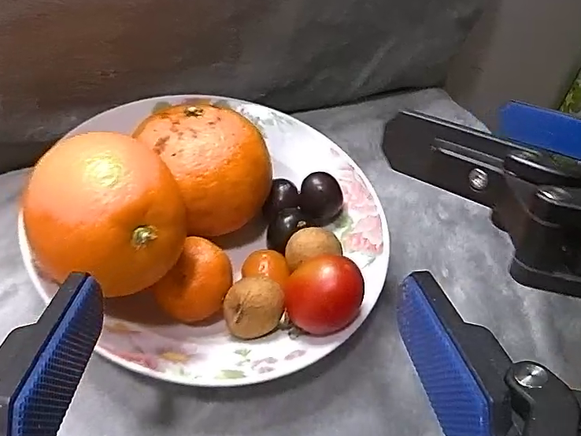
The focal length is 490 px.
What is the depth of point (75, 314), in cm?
10.0
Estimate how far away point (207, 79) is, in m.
0.300
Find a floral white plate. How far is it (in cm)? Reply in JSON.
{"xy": [139, 340], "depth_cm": 18.2}
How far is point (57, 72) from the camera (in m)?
0.240
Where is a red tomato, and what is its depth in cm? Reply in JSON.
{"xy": [327, 286], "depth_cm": 18.1}
